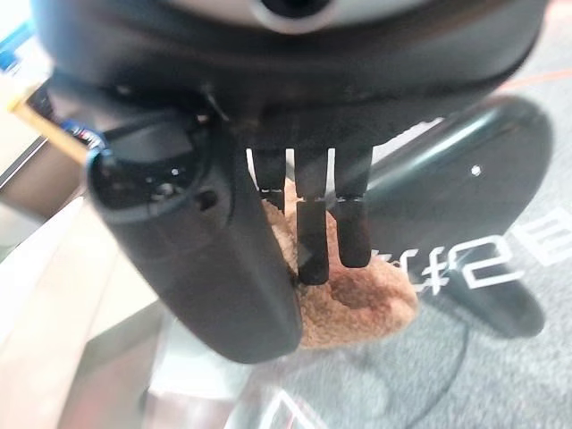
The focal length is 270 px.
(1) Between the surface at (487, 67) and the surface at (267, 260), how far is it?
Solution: 5.9 cm
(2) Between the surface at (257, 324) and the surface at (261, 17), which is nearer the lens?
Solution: The surface at (261, 17)
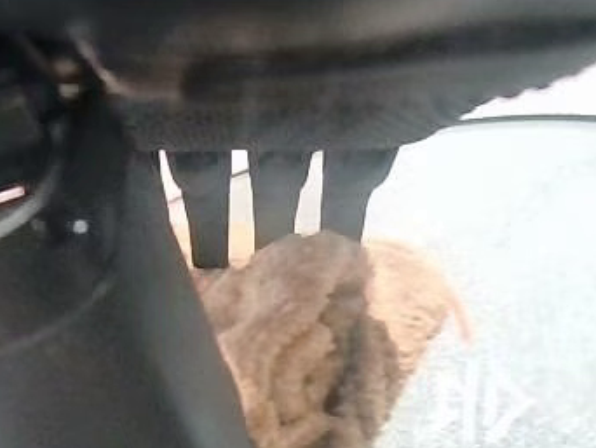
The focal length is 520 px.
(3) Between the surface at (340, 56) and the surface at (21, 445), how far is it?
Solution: 5.6 cm
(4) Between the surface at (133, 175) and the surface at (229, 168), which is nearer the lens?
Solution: The surface at (133, 175)
